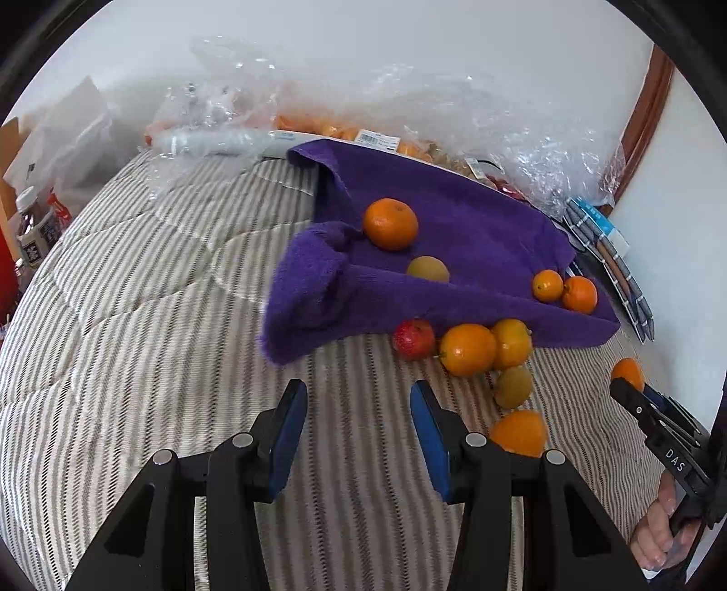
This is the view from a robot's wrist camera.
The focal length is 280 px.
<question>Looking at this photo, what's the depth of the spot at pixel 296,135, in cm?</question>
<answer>about 25.7cm</answer>
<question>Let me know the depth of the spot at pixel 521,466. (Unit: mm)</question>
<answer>about 66mm</answer>
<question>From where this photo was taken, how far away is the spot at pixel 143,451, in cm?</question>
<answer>about 8.4cm</answer>
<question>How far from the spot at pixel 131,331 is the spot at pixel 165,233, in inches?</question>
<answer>about 3.5in</answer>
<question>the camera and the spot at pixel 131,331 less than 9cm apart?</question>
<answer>nope</answer>
